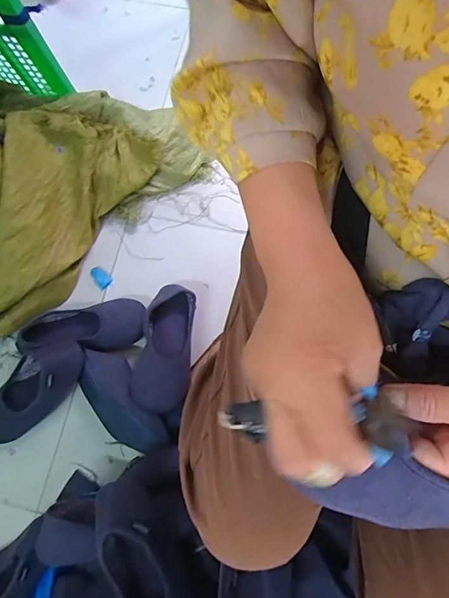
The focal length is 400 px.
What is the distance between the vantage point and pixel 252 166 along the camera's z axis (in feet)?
0.844

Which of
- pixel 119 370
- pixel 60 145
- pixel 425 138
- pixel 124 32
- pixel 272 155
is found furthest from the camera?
pixel 124 32

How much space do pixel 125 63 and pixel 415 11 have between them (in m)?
1.064

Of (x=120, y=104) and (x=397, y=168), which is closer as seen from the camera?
(x=397, y=168)

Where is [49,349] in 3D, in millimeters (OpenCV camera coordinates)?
(-324, 90, 783)

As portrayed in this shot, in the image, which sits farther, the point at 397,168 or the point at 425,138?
the point at 397,168

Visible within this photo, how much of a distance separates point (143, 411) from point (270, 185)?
0.538m

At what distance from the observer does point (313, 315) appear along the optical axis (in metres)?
0.215

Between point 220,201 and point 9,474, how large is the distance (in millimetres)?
685

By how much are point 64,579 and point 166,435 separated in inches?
9.96

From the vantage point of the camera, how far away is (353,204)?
0.309 meters

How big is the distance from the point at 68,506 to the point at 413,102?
744 millimetres

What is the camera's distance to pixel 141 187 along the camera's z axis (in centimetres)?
89.0

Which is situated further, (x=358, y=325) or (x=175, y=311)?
(x=175, y=311)

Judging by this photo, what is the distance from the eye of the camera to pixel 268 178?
0.820 feet

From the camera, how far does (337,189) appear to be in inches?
12.30

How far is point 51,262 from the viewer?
2.735 feet

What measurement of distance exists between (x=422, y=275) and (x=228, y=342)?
0.174 metres

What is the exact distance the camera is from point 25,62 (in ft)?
2.716

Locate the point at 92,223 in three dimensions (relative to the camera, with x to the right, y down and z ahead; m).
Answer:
(-0.284, -0.167, 0.883)

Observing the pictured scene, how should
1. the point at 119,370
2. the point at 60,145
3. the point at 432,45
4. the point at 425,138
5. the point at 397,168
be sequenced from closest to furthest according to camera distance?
1. the point at 432,45
2. the point at 425,138
3. the point at 397,168
4. the point at 119,370
5. the point at 60,145

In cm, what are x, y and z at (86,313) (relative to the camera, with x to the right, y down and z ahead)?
(-27.8, 2.6, 84.1)

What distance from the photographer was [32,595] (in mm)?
726
